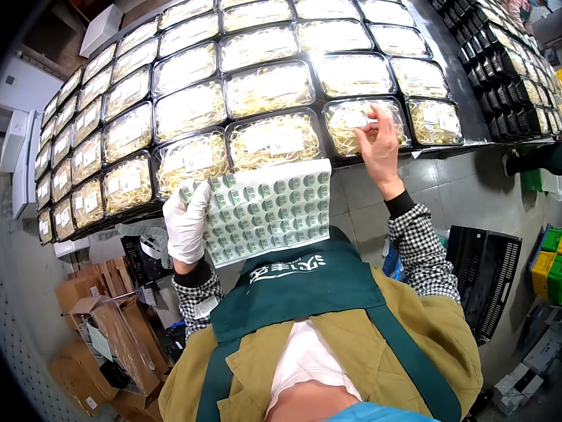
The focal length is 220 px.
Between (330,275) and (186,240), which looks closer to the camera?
(186,240)

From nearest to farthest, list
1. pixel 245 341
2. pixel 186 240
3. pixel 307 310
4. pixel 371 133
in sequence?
pixel 245 341 < pixel 307 310 < pixel 186 240 < pixel 371 133

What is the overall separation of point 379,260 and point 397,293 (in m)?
1.314

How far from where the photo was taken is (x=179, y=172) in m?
0.409

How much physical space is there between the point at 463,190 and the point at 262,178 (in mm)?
1801

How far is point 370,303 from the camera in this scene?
0.241 meters

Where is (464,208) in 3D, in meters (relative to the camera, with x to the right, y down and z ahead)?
(1.501, -0.026, 1.322)

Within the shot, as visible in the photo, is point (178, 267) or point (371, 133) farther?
point (371, 133)

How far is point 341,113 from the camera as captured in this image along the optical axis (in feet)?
1.290

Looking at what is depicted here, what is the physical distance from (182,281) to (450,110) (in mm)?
689

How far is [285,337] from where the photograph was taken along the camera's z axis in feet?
0.723

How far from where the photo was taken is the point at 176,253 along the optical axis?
272 millimetres

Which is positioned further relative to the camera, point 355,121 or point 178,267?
point 355,121

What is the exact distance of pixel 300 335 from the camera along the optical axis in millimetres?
227

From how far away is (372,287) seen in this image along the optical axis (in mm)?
278

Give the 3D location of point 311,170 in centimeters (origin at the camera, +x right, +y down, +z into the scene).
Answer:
(4.0, -5.5, 28.6)

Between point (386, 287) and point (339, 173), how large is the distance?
117.0cm

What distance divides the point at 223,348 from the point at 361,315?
0.173m

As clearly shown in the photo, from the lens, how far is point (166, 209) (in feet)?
0.857

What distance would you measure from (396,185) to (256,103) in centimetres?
31.6

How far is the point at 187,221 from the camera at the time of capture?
25.9 centimetres

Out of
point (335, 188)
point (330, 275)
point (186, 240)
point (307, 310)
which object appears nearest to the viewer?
point (307, 310)

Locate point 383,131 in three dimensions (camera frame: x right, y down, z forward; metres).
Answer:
(0.171, -0.137, 0.322)
